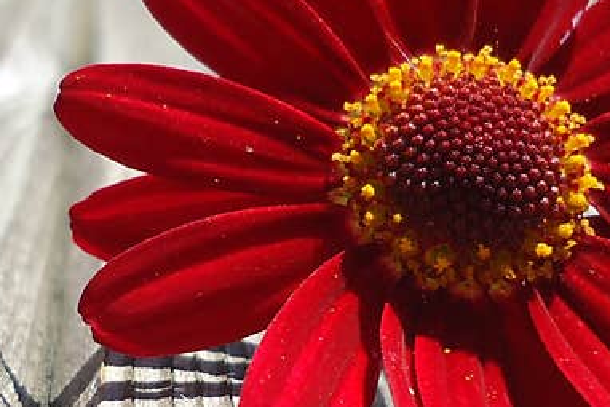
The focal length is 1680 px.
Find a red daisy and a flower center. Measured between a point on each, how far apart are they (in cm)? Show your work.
Red daisy: pixel (465, 182), depth: about 10.9 cm
Flower center: pixel (467, 171), depth: about 11.0 cm
Offset across the image: about 0.1 cm
Depth offset = 11.0 - 10.9 = 0.1 cm
Total distance = sqrt(offset across the image^2 + depth offset^2) = sqrt(0.1^2 + 0.1^2) = 0.1 cm
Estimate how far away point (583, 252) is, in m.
0.110
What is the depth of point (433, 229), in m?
0.109
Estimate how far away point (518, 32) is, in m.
0.116
